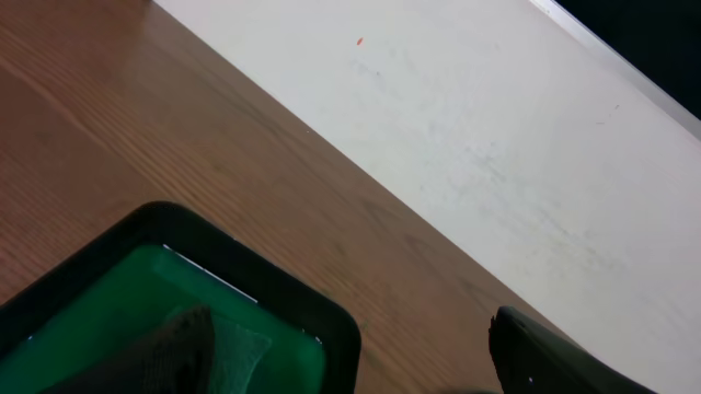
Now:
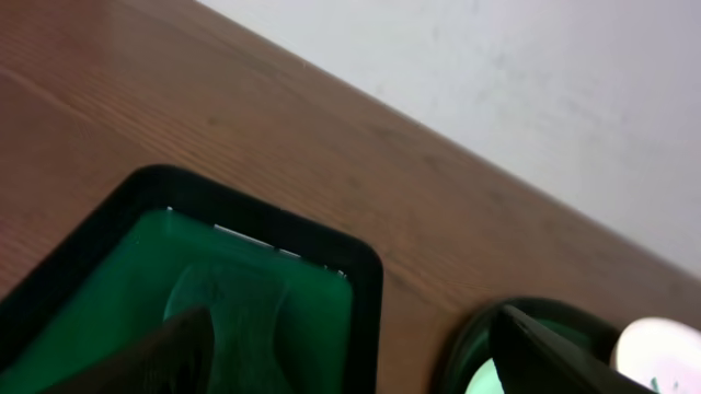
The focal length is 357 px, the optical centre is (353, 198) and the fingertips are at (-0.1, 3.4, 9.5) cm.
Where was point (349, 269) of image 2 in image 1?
[326, 337]
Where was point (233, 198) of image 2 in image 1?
[230, 247]
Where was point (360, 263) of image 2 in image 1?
[338, 331]
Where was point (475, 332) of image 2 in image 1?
out of view
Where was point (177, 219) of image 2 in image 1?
[169, 257]
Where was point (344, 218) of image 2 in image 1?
[325, 283]
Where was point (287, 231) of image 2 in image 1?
[274, 287]
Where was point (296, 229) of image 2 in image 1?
[283, 287]
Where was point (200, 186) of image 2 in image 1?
[202, 230]
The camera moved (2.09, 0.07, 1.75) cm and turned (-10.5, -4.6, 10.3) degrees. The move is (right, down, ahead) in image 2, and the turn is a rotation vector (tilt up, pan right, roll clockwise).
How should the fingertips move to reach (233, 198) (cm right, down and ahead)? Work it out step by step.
Match in image 1: (230, 247)
Lens distortion: small
Corrected for the turn = (230, 247) rotated by (10.5, 4.6, -10.3) degrees = (267, 199)
Disparity in x = 267 - 233 = 34 px
Pixels from centre = 267 - 353 = -86 px
Depth = (focal length * move right - pixels from centre * move ahead) / disparity = (357 * 2.09 - (-86) * 1.75) / 34 = (746.13 - (-150.5)) / 34 = 896.63 / 34 = 26.4 cm
Right of the camera = (x - centre x) * depth / focal length = (233 - 353) * 26.4 / 357 = -8.9 cm
Down from the camera = (y - centre y) * depth / focal length = (198 - 198) * 26.4 / 357 = 0.0 cm
From the fingertips = (right, down, depth) - fingertips = (-8.9, 0.0, 26.4) - (-0.1, 3.4, 9.5) = (-8.8, -3.4, 16.9) cm
Between the fingers? no
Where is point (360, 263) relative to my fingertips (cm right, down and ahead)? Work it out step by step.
Match in image 1: (338, 331)
Lens distortion: small
Corrected for the turn = (338, 331) rotated by (10.5, 4.6, -10.3) degrees = (384, 259)
Disparity in x = 384 - 360 = 24 px
Pixels from centre = 384 - 353 = 31 px
Depth = (focal length * move right - pixels from centre * move ahead) / disparity = (357 * 2.09 - 31 * 1.75) / 24 = (746.13 - 54.25) / 24 = 691.88 / 24 = 28.8 cm
Right of the camera = (x - centre x) * depth / focal length = (360 - 353) * 28.8 / 357 = 0.6 cm
Down from the camera = (y - centre y) * depth / focal length = (263 - 198) * 28.8 / 357 = 5.2 cm
From the fingertips = (right, down, depth) - fingertips = (0.6, 5.2, 28.8) - (-0.1, 3.4, 9.5) = (0.7, 1.8, 19.3) cm
Between the fingers? no
